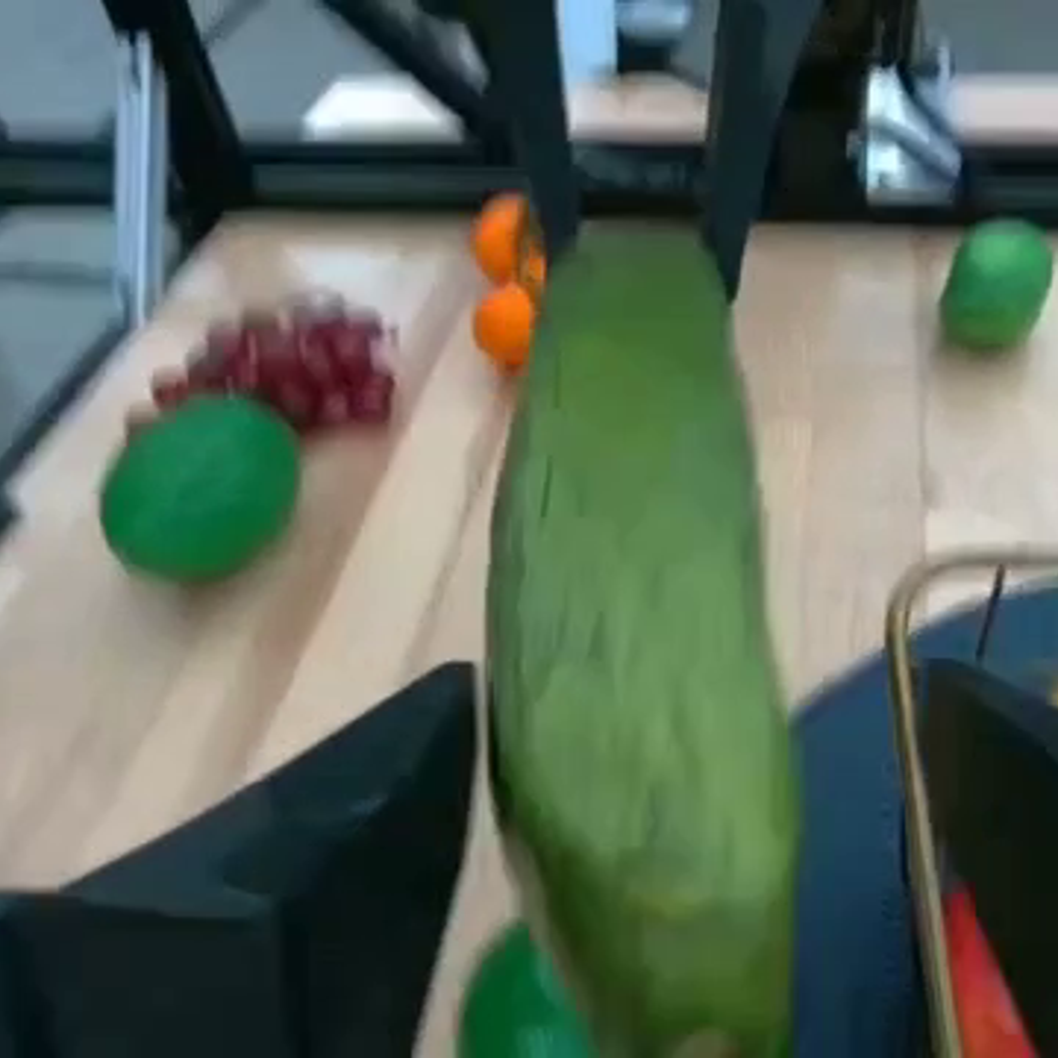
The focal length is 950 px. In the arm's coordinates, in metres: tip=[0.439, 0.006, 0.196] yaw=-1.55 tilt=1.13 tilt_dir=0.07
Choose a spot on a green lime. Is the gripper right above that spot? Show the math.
Green lime: at (518, 1012)
Spot straight below the gripper: (695, 695)
Offset right in the image ≈ -0.045 m
Offset up in the image ≈ 0.012 m, ignoring height (the point only appears below the landing spot because of the viewpoint)
Image right, in the arm's axes = (cos(yaw), sin(yaw)) = (cos(-1.55), sin(-1.55)) = (0.021, -1.000)
Image up, in the arm's axes = (-sin(yaw), cos(yaw)) = (1.000, 0.021)
Move = offset right × image right + offset up × image up = -0.045 × (0.021, -1.000) + 0.012 × (1.000, 0.021) = (0.011, 0.045) m
Goal = tip + move = (0.439, 0.006) + (0.011, 0.045) = (0.450, 0.051) m
Length of the move = √(0.011² + 0.045²) = 0.046 m
Lined up (within 0.02 m)? 0.046 ≥ 0.02, so no
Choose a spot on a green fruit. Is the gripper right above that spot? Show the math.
Green fruit: at (204, 474)
Spot straight below the gripper: (695, 695)
Offset right in the image ≈ -0.180 m
Offset up in the image ≈ 0.209 m
Image right, in the arm's axes = (cos(yaw), sin(yaw)) = (cos(-1.55), sin(-1.55)) = (0.021, -1.000)
Image up, in the arm's axes = (-sin(yaw), cos(yaw)) = (1.000, 0.021)
Move = offset right × image right + offset up × image up = -0.180 × (0.021, -1.000) + 0.209 × (1.000, 0.021) = (0.205, 0.184) m
Goal = tip + move = (0.439, 0.006) + (0.205, 0.184) = (0.644, 0.190) m
Length of the move = √(0.205² + 0.184²) = 0.275 m
Lined up (within 0.02 m)? 0.275 ≥ 0.02, so no
